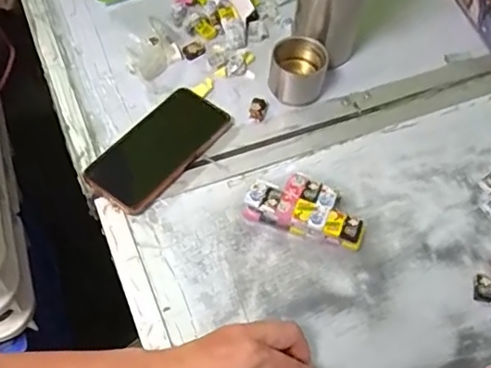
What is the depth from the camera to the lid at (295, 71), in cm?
63.4
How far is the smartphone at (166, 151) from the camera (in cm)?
60.4
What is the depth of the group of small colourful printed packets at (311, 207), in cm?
56.5
